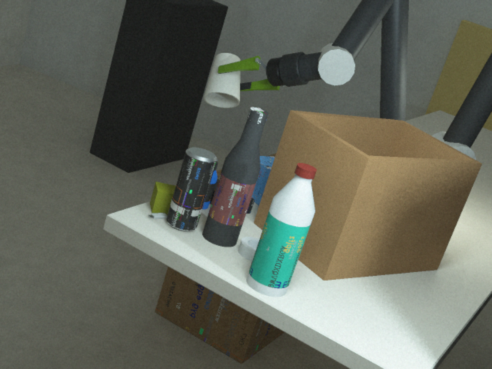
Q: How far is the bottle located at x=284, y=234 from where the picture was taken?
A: Looks like 1.18 metres.
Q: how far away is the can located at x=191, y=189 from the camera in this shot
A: Estimated at 1.30 metres.
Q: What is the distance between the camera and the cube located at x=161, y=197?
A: Maybe 1.36 metres.
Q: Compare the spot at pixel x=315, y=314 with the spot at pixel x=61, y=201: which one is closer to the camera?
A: The spot at pixel x=315, y=314 is closest.
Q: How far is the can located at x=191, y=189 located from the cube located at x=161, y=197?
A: They're about 0.08 metres apart.
